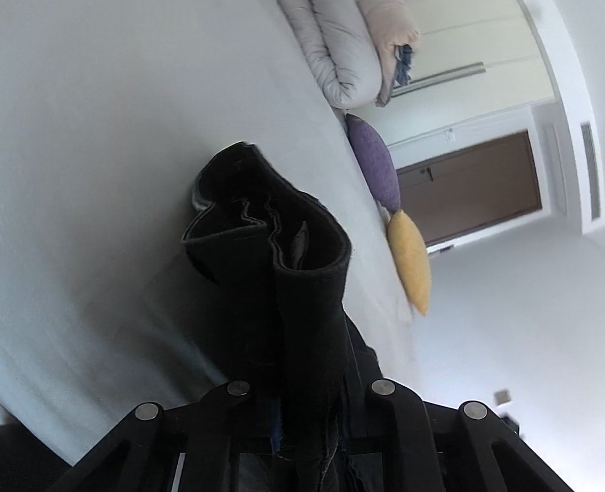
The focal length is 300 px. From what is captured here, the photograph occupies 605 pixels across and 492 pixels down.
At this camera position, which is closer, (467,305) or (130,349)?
(130,349)

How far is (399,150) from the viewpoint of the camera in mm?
3162

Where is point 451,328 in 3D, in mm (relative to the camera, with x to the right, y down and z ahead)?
(1242, 689, 2234)

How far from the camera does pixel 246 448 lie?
0.213ft

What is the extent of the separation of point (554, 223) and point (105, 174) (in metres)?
4.069

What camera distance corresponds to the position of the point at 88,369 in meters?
0.105

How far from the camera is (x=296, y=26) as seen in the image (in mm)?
892

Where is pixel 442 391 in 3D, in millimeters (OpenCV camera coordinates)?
(947, 990, 1713)

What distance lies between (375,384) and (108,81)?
0.230 metres

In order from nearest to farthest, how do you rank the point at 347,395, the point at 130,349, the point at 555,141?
1. the point at 347,395
2. the point at 130,349
3. the point at 555,141

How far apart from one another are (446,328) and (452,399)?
2.505ft

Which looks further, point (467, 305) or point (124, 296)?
point (467, 305)

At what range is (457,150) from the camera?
118.35 inches

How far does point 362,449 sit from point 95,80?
0.238 m

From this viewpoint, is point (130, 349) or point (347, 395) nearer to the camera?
point (347, 395)

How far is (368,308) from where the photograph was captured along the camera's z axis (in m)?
0.606

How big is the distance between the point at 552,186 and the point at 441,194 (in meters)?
1.513

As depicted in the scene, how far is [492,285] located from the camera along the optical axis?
2.432 metres

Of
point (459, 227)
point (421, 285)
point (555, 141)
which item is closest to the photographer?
point (421, 285)

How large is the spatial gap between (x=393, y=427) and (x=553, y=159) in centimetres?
388.1

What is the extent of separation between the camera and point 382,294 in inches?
31.27

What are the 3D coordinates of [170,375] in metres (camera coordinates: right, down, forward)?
(-0.074, 0.072, 0.146)

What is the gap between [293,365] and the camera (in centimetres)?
8.5
